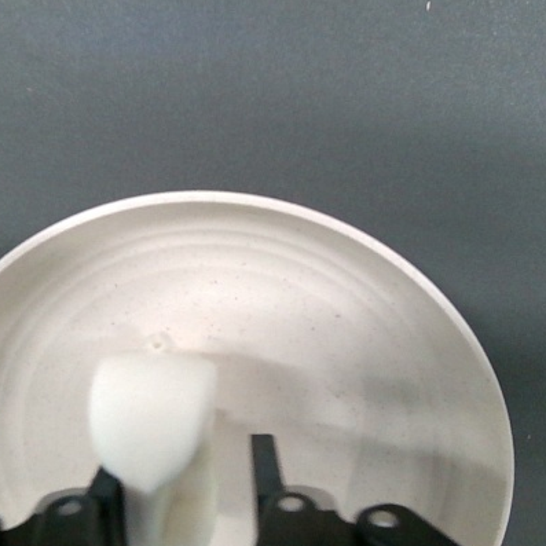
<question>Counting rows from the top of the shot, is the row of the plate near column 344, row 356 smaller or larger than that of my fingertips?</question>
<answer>smaller</answer>
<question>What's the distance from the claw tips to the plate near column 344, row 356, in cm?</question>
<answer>6.6cm</answer>
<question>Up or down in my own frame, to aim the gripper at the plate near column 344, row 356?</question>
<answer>up</answer>
